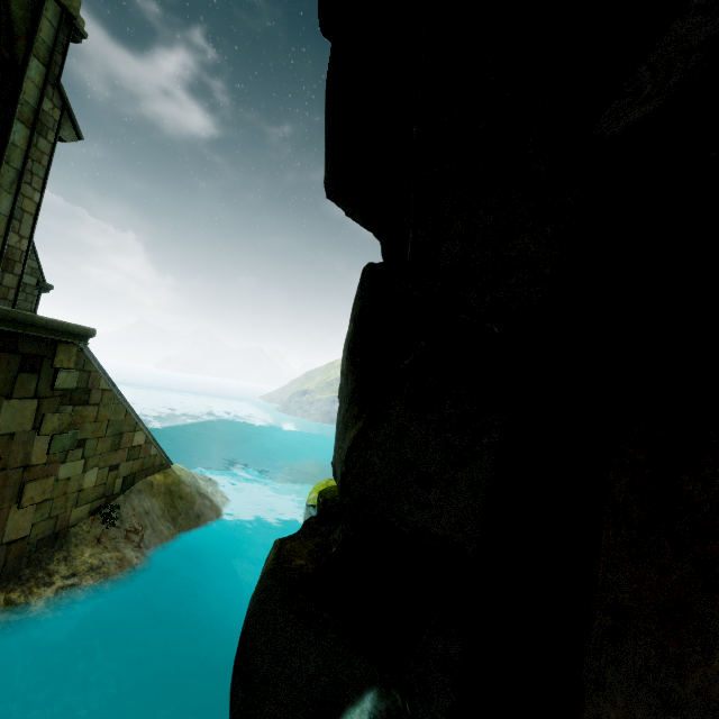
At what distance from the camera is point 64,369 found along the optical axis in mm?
6984

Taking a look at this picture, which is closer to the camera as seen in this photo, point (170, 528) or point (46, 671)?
point (46, 671)

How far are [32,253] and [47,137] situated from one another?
5828mm

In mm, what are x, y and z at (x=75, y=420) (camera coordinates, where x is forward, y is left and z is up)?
(7492, 5912, -1276)

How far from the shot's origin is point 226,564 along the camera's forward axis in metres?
9.80

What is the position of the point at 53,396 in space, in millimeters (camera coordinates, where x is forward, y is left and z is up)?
(6875, 5854, -698)

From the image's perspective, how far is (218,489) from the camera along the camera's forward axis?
13742mm

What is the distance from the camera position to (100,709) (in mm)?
5207

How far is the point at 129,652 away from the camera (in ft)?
20.4

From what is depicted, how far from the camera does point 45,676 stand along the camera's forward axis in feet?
18.0

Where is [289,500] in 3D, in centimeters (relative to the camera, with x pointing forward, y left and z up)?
(1532, 299, -601)

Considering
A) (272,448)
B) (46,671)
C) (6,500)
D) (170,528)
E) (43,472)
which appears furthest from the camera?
(272,448)

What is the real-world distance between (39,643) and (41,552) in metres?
1.81

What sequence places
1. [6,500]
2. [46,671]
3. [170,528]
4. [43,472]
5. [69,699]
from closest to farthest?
[69,699] < [46,671] < [6,500] < [43,472] < [170,528]

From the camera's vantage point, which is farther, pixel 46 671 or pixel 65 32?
pixel 65 32

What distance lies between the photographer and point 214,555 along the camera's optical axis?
10148 mm

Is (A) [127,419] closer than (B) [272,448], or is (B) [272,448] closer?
(A) [127,419]

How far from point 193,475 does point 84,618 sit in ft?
17.4

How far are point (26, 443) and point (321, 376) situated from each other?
69.6m

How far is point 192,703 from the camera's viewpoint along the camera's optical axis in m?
5.65

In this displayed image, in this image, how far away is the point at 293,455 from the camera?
1651 inches

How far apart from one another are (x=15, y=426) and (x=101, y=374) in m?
1.96

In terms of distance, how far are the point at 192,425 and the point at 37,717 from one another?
68763 millimetres
